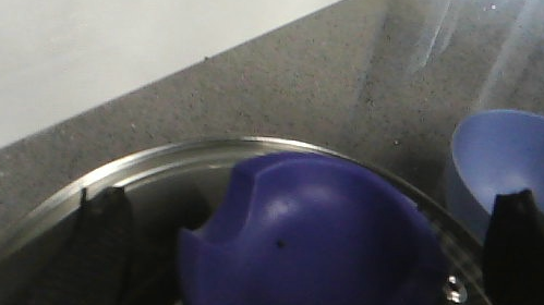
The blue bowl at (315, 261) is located 0.5 inches from the end effector's fingertips.
